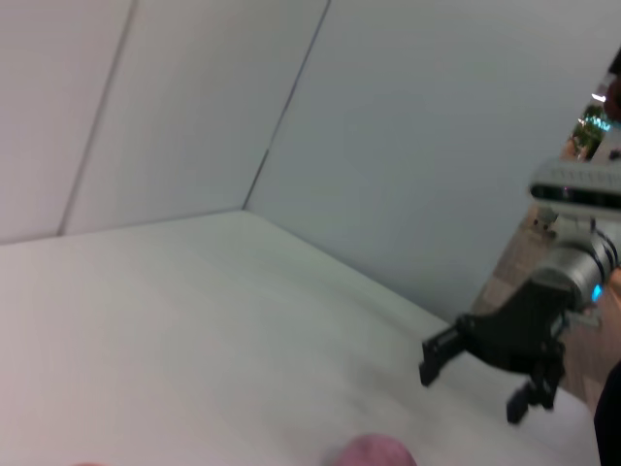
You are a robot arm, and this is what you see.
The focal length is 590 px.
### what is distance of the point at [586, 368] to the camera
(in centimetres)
292.6 cm.

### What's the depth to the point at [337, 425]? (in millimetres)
499 mm.

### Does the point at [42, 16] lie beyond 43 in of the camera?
No.

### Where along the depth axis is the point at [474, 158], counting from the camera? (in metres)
0.832 m.

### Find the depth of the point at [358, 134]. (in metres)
0.875 m.

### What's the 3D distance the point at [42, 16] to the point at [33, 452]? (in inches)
12.6 in.

